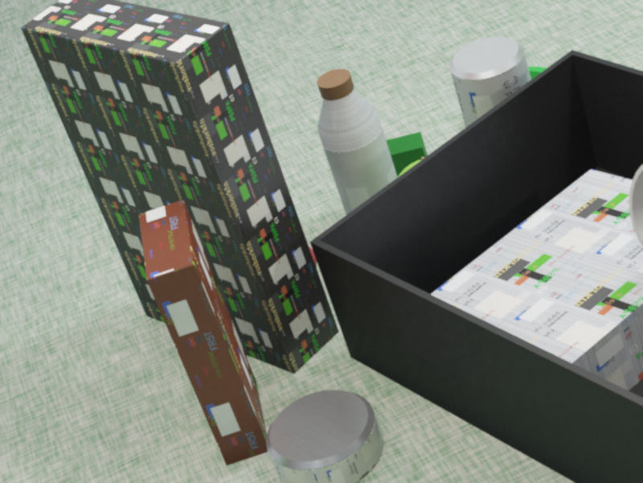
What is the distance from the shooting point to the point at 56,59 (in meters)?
1.317

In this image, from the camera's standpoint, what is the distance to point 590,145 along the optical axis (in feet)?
4.795

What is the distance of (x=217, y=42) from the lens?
4.016 ft

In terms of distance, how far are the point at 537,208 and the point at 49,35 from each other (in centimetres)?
44.3

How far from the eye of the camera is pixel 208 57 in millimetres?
1221

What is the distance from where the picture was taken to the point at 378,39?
1783 mm

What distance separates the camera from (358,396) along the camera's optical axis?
49.90 inches

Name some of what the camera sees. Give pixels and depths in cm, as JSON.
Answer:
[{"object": "bottle", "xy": [352, 140], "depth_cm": 144.6}, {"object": "box", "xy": [202, 331], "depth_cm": 122.7}]

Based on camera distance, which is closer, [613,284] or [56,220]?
[613,284]

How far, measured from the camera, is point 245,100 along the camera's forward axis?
1.257 meters

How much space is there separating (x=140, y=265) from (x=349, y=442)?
302mm

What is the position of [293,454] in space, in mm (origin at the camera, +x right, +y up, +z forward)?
(-20, -157, 1235)

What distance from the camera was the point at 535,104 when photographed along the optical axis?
1.402m

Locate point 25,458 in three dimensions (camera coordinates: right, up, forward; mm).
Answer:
(-244, -179, 1378)

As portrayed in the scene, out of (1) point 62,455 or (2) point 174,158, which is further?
(1) point 62,455

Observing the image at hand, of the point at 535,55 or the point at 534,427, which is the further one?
the point at 535,55

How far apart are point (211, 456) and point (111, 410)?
0.413 ft

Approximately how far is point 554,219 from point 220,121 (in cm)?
28.5
